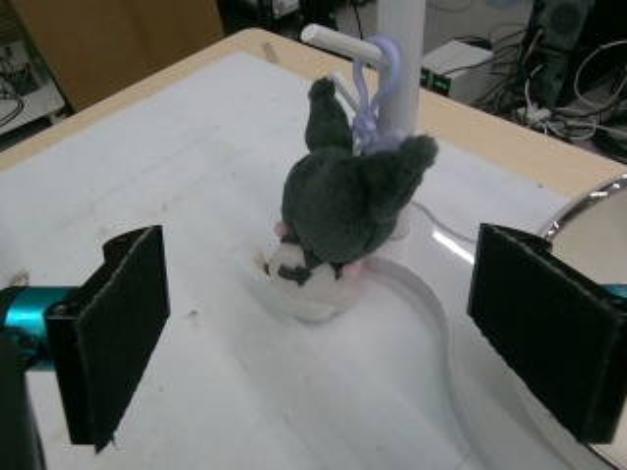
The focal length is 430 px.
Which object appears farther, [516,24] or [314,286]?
[516,24]

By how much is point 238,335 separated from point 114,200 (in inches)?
7.54

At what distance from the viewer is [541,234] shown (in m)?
0.182

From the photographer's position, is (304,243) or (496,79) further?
(496,79)

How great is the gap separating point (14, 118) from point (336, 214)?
195.1 cm

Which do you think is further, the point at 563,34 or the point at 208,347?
the point at 563,34

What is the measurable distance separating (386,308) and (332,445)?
0.279 ft

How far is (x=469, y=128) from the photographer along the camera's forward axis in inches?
15.43

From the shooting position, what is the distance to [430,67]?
4.399 ft

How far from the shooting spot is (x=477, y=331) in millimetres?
235

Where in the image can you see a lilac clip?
(373, 83)

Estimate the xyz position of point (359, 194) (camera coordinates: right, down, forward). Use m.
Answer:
(0.021, -0.019, 0.203)

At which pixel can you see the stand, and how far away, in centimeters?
[400, 49], 19.0 centimeters

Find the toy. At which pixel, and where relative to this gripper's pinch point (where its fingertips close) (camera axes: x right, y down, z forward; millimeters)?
(343, 222), offset (16, -12, 94)

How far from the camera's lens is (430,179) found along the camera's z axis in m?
0.332

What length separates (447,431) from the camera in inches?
8.37

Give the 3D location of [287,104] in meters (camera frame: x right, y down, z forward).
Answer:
(-0.028, -0.133, 0.433)

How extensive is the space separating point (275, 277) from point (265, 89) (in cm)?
28.6

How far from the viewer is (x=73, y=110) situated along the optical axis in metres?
1.743

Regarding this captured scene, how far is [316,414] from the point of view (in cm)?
22.3
